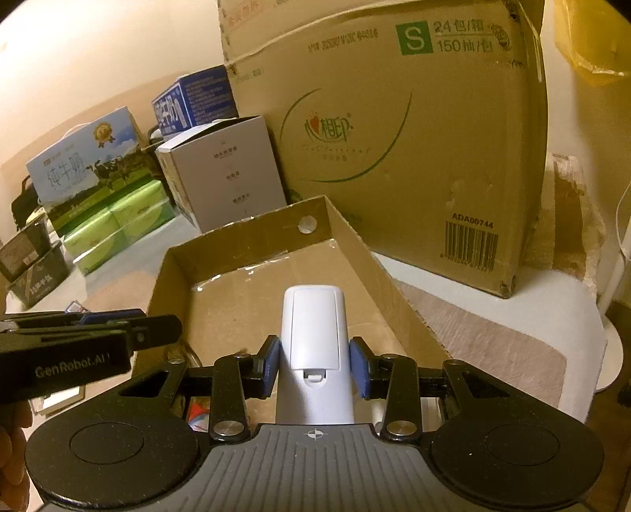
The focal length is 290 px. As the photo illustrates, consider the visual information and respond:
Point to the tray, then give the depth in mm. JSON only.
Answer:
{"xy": [245, 240], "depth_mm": 360}

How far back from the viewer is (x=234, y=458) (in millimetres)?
48

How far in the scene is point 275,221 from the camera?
0.357 m

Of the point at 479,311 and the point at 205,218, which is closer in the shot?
the point at 479,311

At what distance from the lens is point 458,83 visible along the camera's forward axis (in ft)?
0.551

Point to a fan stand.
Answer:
(609,347)

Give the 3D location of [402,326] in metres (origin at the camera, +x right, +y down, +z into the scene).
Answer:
(0.069, 0.042, 0.222)

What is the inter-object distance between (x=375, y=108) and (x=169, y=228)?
495 millimetres

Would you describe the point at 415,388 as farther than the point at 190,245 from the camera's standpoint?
No

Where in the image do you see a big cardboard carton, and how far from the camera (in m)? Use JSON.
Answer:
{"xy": [394, 130], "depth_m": 0.236}

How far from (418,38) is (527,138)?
0.368 ft

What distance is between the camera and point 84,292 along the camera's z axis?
0.447 metres

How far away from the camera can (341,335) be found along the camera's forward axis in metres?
0.140

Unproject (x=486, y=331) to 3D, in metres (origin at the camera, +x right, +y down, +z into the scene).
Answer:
(0.153, 0.053, 0.227)

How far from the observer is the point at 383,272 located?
22.8 centimetres

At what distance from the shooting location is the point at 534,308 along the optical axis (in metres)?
0.228

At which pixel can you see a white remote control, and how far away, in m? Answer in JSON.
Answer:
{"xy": [313, 335], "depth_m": 0.138}

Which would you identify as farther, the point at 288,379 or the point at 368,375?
the point at 288,379

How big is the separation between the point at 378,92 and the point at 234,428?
26.5cm

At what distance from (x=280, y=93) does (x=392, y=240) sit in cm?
22.2

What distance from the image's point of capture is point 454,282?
0.287m
